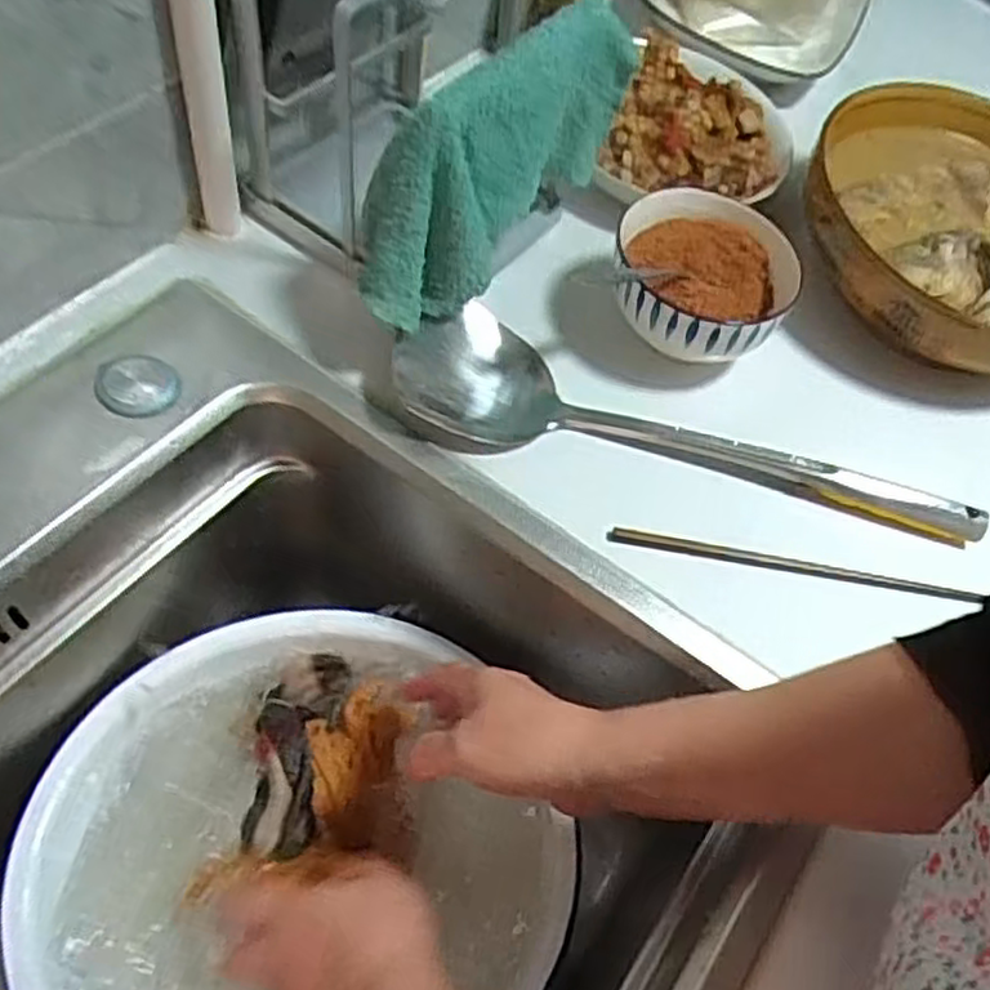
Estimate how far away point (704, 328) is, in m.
0.521
